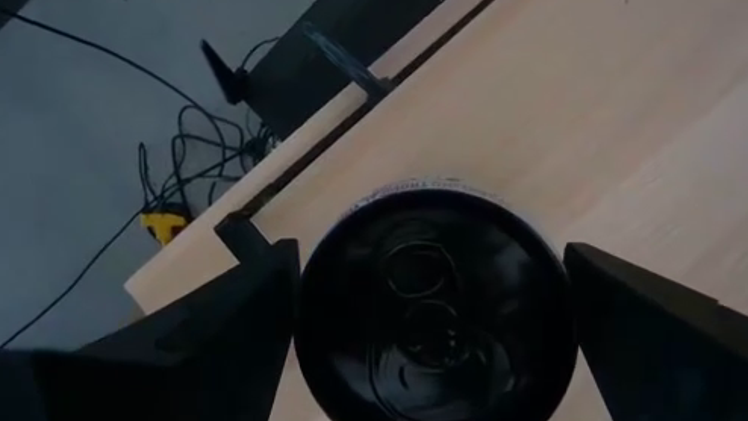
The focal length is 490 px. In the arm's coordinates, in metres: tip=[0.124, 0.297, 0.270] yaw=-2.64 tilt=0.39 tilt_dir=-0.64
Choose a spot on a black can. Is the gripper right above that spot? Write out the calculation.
Black can: at (435, 332)
Going straight down, the gripper lands at: (445, 269)
Gap right in the picture ≈ -0.001 m
Gap up in the picture ≈ -0.008 m
Picture right, in the arm's axes = (cos(yaw), sin(yaw)) = (cos(-2.64), sin(-2.64)) = (-0.877, -0.481)
Picture up, in the arm's axes = (-sin(yaw), cos(yaw)) = (0.481, -0.877)
Move = gap right * picture right + gap up * picture up = -0.001 * (-0.877, -0.481) + (-0.008) * (0.481, -0.877) = (-0.003, 0.007) m
Target = tip + move = (0.124, 0.297) + (-0.003, 0.007) = (0.121, 0.304) m
Length of the move = sqrt((-0.003)^2 + 0.007^2) = 0.008 m
Lined up (within 0.02 m)? 0.008 < 0.02, so yes
